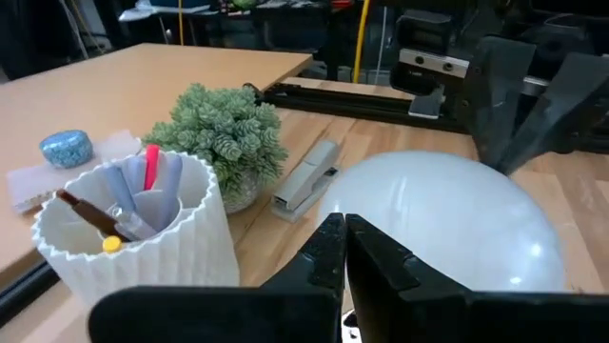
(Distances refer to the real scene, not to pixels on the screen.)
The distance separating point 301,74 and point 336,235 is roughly 859 millimeters.
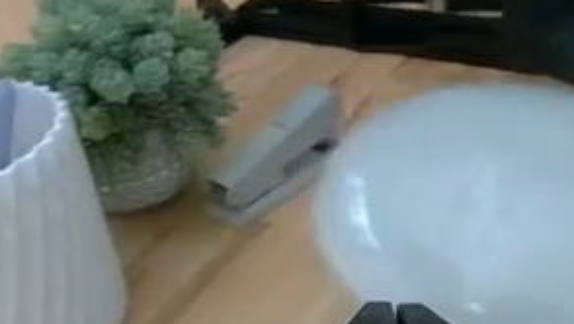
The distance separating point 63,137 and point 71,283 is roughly 67 millimeters.
